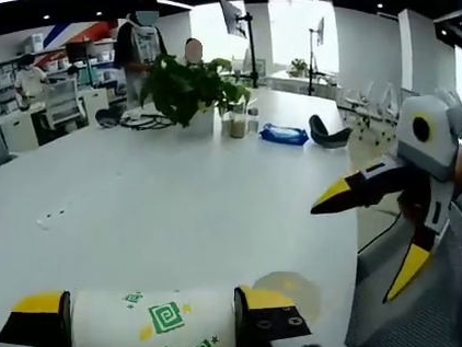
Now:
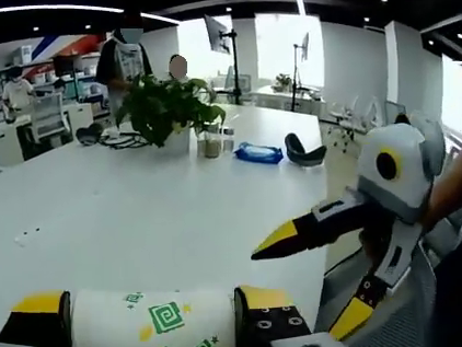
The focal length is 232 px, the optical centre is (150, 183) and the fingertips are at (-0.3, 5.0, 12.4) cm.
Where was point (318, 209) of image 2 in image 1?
[364, 169]
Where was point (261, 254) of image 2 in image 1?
[318, 208]
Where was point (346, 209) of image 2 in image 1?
[389, 170]
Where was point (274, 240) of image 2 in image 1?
[329, 195]
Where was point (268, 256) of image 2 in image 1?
[323, 211]
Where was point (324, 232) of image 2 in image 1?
[371, 191]
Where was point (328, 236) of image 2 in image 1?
[375, 196]
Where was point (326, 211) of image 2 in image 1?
[372, 171]
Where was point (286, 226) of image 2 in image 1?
[338, 184]
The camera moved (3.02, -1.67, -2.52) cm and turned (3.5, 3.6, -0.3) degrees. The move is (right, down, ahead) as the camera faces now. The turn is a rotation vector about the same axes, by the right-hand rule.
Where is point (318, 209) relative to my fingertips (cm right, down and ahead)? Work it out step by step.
Match in image 1: (364, 169)
Lens distortion: too large to triangulate
Depth ≈ 17.7 cm
Right of the camera ≈ 16.0 cm
Down from the camera ≈ 2.5 cm
From the fingertips = (right, down, depth) − fingertips = (16.0, 2.5, 17.7) − (-0.3, 5.0, 12.4) = (16.3, -2.5, 5.3) cm
Between the fingers? no
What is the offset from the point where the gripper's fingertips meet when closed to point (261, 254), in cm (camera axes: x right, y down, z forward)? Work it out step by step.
Match in image 1: (318, 208)
Lens distortion: too large to triangulate
Depth ≈ 18.9 cm
Right of the camera ≈ 10.2 cm
Down from the camera ≈ 6.6 cm
From the fingertips = (right, down, depth) − fingertips = (10.2, 6.6, 18.9) − (-0.3, 5.0, 12.4) = (10.5, 1.6, 6.5) cm
Between the fingers? no
